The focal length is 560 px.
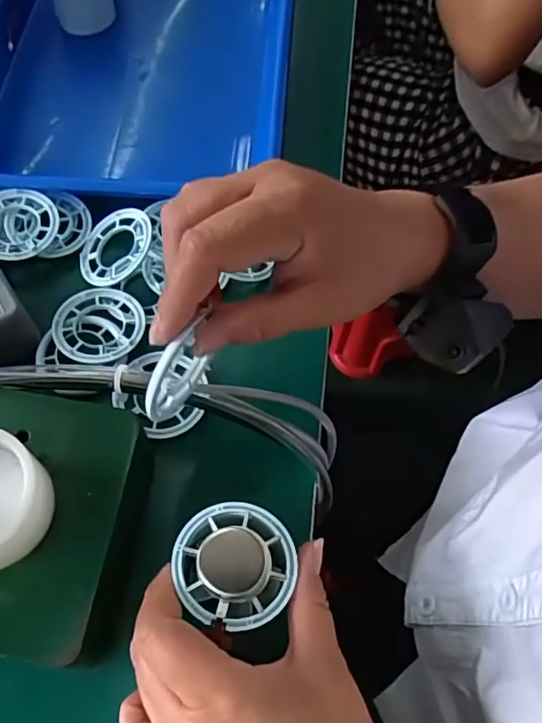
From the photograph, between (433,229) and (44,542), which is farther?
(433,229)

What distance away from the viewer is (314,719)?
20.1 centimetres

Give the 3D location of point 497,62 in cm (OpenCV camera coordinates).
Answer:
(21.5, -28.4, 59.3)

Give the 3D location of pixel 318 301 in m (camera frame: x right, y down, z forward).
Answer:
(0.018, -0.024, 0.238)

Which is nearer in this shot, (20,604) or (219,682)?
(219,682)

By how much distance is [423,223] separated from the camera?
27.1 cm

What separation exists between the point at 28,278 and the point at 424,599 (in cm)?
33.0

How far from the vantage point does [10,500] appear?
0.24 meters

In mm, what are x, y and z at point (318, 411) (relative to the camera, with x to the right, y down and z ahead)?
(26, 31, 325)

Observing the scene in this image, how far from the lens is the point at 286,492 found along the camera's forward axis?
309 millimetres

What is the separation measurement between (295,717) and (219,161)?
80.0cm

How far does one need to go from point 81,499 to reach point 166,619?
77mm

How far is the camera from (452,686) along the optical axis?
291 millimetres

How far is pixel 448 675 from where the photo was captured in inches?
11.63

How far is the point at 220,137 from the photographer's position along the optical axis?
824mm

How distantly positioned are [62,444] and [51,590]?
0.07m

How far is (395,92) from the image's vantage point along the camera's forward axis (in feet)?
2.71

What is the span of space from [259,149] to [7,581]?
2.459ft

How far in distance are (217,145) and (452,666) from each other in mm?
741

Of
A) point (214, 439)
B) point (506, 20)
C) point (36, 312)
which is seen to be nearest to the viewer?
point (214, 439)

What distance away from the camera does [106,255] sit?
38.1 centimetres

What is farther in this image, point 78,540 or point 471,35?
point 471,35

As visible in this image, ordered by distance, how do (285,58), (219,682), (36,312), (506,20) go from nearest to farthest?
(219,682)
(36,312)
(506,20)
(285,58)
